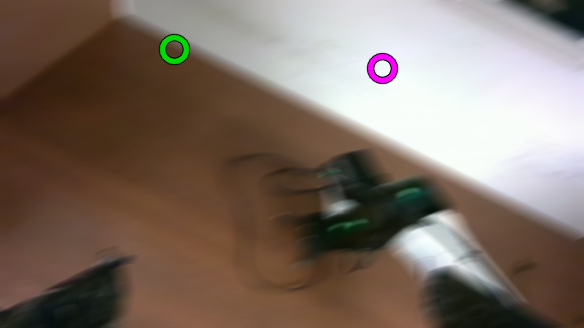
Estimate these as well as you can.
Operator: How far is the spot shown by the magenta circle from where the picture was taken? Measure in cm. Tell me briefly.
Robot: Somewhere near 73.2 cm.
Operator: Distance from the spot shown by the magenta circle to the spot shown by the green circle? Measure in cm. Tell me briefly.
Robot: Somewhere around 52.1 cm.
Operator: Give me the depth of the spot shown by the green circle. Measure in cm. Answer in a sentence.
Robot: The depth is 82.1 cm.
